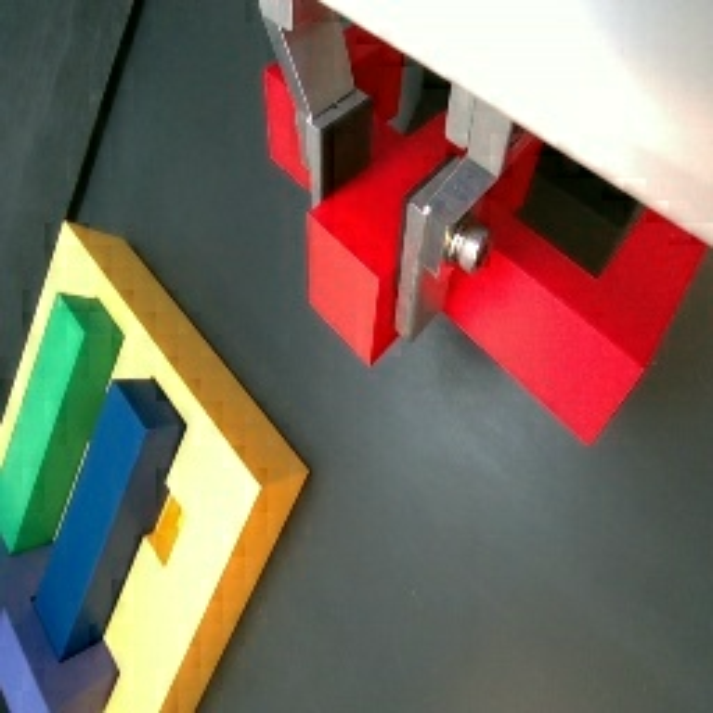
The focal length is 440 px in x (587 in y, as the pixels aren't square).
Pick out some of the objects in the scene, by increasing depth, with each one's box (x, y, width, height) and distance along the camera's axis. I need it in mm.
- yellow board: [0, 223, 306, 490]; 245 mm
- blue block: [33, 382, 151, 278]; 248 mm
- green block: [0, 295, 123, 259]; 273 mm

